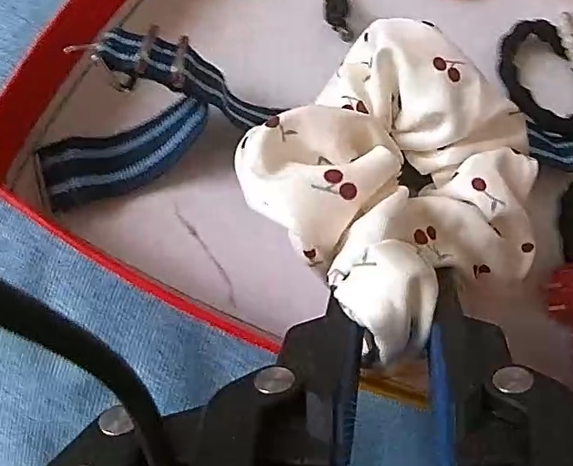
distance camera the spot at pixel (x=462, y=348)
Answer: ~89 mm
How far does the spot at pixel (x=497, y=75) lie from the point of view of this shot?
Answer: ~178 mm
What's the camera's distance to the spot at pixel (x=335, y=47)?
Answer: ~172 mm
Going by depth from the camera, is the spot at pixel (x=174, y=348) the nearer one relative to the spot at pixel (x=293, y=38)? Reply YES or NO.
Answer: YES
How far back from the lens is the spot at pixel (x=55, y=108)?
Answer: ~153 mm
